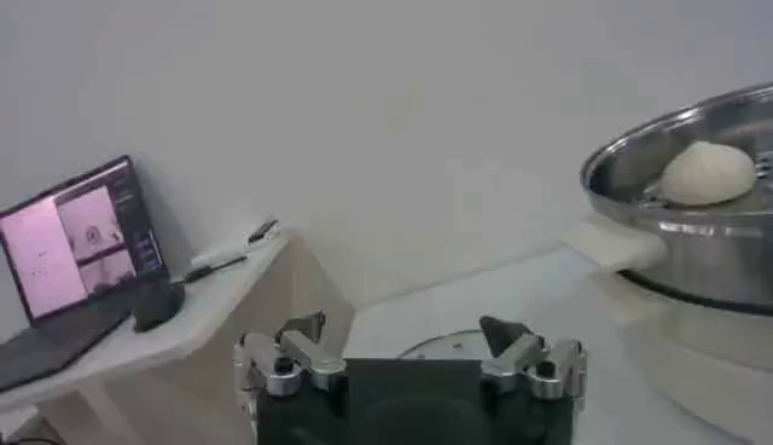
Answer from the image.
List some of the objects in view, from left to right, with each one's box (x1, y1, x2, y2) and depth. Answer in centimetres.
laptop: [0, 156, 168, 391]; 81.6 cm
black computer mouse: [133, 282, 185, 333]; 58.0 cm
black pen: [182, 255, 248, 284]; 70.4 cm
metal steamer pot: [571, 83, 773, 316]; 25.7 cm
white steamed bun: [661, 141, 756, 206]; 37.8 cm

